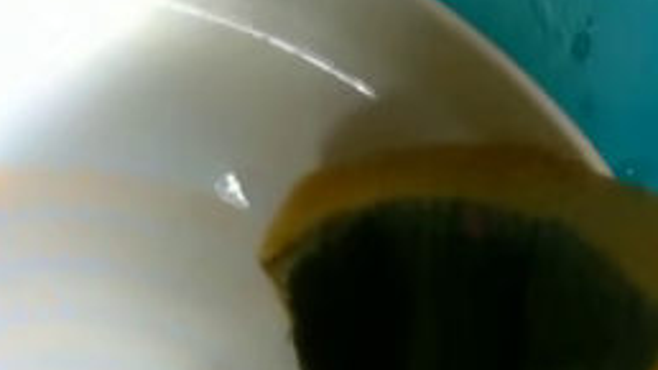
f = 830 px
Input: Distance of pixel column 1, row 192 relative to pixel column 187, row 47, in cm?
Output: Best guess: 3.2 centimeters.
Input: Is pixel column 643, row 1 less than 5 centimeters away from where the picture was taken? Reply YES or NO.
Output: NO
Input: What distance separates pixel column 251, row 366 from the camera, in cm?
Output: About 12.2 centimeters.
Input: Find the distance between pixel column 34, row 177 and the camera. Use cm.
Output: Somewhere near 12.2 centimeters.
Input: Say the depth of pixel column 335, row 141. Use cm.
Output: Roughly 11.7 centimeters.
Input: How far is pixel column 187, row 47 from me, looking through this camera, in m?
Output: Estimated at 0.117 meters.
